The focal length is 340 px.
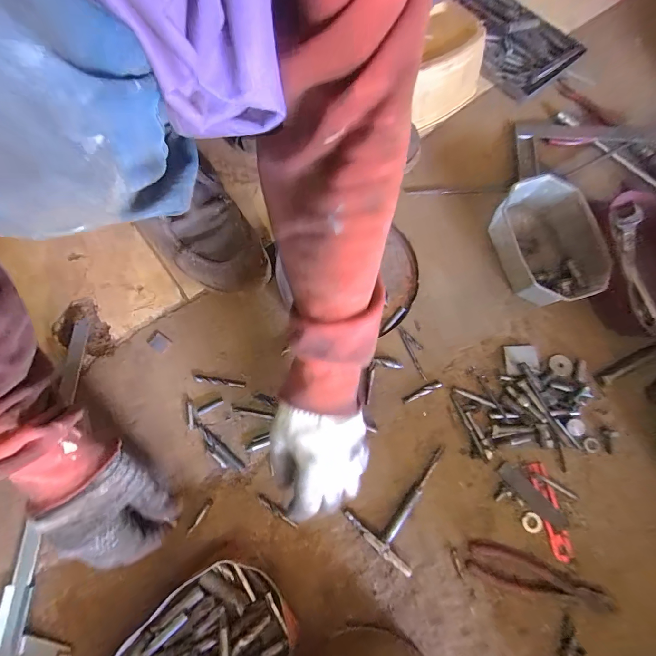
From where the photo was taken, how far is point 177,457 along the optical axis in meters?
0.434

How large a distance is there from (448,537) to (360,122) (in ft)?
1.504

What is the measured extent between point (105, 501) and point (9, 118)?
335 millimetres

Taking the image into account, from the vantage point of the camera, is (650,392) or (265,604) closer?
(265,604)

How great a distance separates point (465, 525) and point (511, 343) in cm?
24.9

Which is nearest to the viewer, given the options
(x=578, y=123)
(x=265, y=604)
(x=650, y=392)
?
(x=265, y=604)

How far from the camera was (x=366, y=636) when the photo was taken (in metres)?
0.395

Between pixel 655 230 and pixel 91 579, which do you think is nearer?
pixel 91 579

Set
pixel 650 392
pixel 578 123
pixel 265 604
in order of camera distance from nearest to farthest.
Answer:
pixel 265 604
pixel 650 392
pixel 578 123

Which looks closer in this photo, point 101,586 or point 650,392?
point 101,586

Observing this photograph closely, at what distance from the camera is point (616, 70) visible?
2.332 feet

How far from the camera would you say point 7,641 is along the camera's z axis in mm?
378

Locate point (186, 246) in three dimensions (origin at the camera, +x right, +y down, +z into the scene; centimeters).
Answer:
(-18.5, -10.7, 44.4)

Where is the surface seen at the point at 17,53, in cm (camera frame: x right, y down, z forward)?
(-10.5, -9.3, 11.5)

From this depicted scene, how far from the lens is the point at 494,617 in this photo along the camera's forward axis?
1.292 feet

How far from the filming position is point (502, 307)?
50.0 centimetres

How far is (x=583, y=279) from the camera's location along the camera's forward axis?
0.480m

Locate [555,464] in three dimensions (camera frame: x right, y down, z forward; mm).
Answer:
(294, 176, 436)

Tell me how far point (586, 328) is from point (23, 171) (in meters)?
0.628

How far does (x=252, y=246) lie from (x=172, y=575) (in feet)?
1.377

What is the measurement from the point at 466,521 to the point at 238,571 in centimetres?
28.3

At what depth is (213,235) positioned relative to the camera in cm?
44.5

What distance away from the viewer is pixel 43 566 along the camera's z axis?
0.403 m
